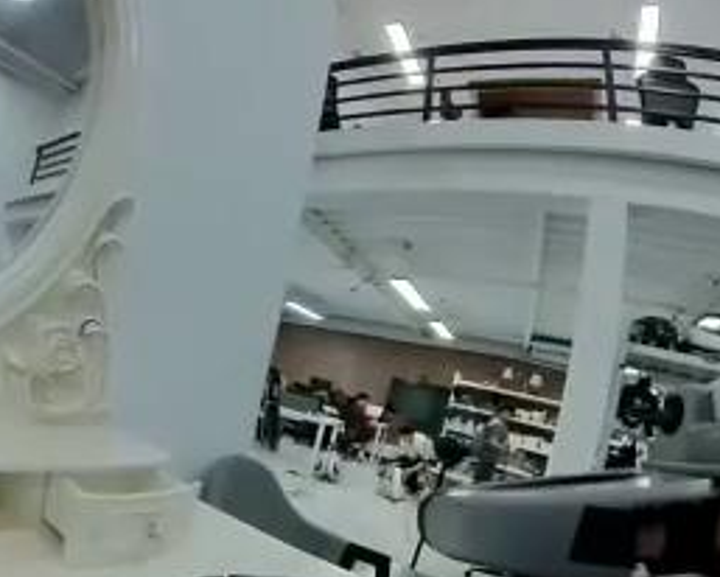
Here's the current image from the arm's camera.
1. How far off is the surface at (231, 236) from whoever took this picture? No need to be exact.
0.8 m from the camera.
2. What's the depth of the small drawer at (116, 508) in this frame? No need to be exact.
It's about 0.3 m away.
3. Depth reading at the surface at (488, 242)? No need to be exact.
I'd say 4.1 m.
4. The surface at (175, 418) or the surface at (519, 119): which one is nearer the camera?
the surface at (175, 418)
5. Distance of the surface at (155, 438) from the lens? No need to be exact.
I'd say 0.6 m.
